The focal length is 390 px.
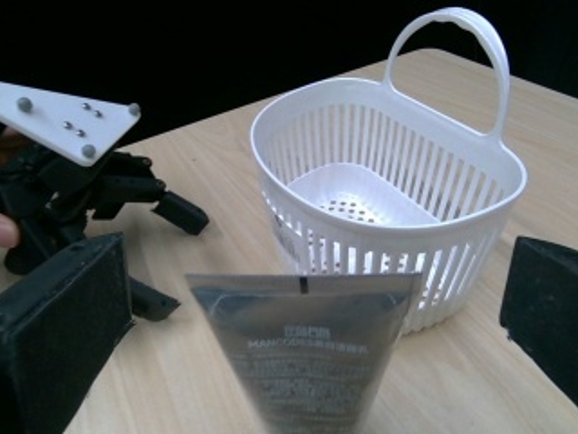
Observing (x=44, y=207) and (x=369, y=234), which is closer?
(x=369, y=234)

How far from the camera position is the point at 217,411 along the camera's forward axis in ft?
0.71

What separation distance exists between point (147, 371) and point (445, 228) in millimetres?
190

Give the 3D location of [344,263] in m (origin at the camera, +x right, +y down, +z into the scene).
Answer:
(0.027, 0.023, 0.198)

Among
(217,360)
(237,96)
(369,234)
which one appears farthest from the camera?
(237,96)

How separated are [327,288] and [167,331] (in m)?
0.19

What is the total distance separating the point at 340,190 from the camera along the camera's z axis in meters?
0.34

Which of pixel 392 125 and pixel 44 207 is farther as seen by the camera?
pixel 392 125

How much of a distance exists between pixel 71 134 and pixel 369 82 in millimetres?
193

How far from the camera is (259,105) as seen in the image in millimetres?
481

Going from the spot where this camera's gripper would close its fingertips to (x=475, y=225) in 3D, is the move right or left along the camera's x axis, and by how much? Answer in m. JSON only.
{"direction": "right", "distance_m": 0.079}

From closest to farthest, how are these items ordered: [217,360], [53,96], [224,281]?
[224,281] < [53,96] < [217,360]

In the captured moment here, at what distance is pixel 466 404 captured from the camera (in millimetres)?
213

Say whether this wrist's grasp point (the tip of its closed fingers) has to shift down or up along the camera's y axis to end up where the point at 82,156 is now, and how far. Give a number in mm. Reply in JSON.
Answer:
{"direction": "up", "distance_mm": 39}

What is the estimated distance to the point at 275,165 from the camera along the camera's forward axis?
0.937 feet

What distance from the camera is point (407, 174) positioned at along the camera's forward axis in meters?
0.28

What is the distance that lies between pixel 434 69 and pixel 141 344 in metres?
0.48

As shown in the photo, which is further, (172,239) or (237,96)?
(237,96)

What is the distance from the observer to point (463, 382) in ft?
0.73

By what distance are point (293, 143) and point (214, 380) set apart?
17.2 centimetres

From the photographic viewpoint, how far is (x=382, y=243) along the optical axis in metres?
0.18

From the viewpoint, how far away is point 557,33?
1160 millimetres

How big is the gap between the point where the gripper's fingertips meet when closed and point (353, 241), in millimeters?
76

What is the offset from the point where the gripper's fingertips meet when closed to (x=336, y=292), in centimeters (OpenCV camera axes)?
(0.7, 1.1, -1.0)

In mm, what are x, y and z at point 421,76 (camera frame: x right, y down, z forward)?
(169, -178, 504)

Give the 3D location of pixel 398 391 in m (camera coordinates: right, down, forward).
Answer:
(0.061, 0.097, 0.219)

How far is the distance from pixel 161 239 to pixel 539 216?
0.30m
